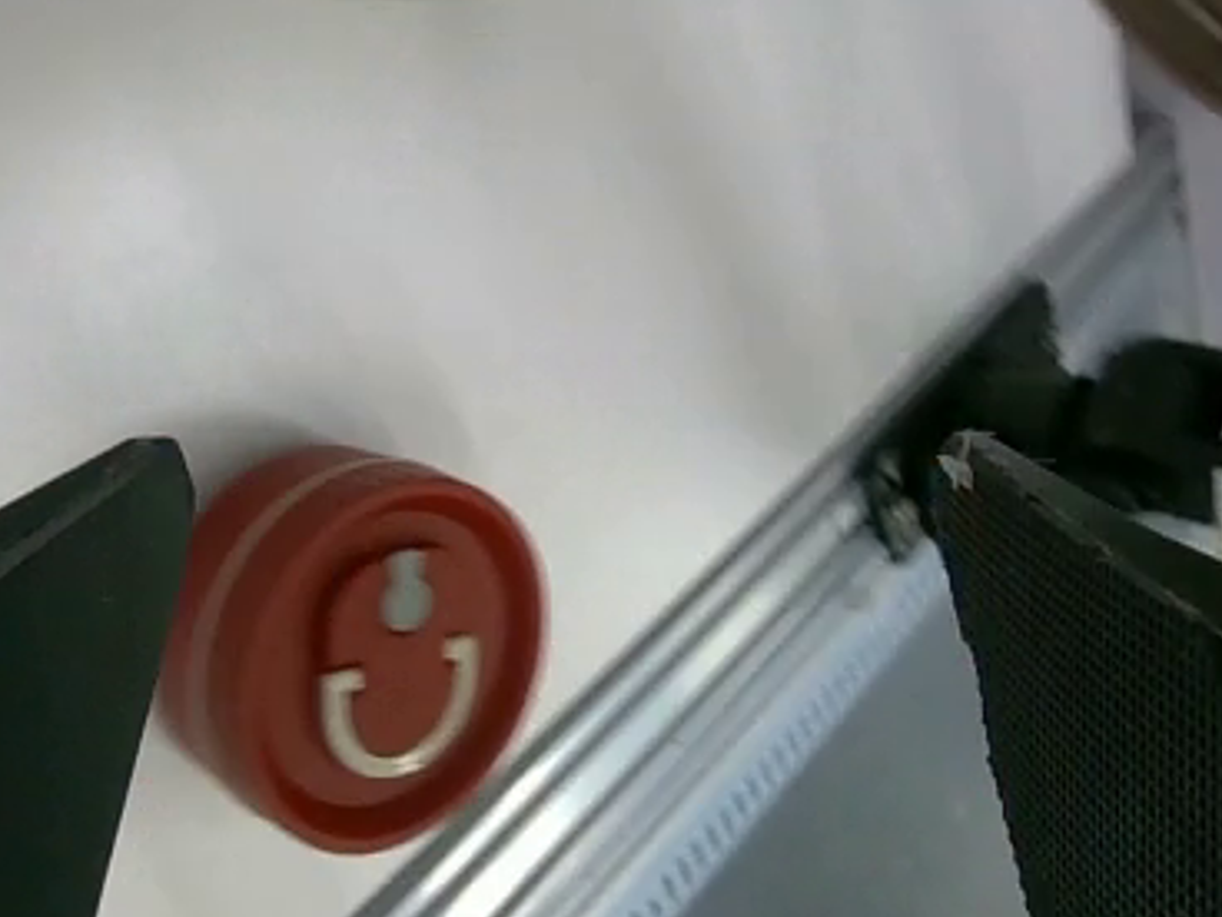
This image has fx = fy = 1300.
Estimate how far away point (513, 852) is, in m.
0.518
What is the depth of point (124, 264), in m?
0.379
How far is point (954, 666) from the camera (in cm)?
75.6
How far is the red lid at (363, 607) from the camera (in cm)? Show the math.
Real size ≈ 11.2 cm
Opposite edges: (310, 840), (398, 461)
Apparent size = √((398 - 310)² + (840 - 461)²) = 389 px
Depth = focal length · real size / apparent size = 1300 · 11.2 / 389 = 37.4 cm
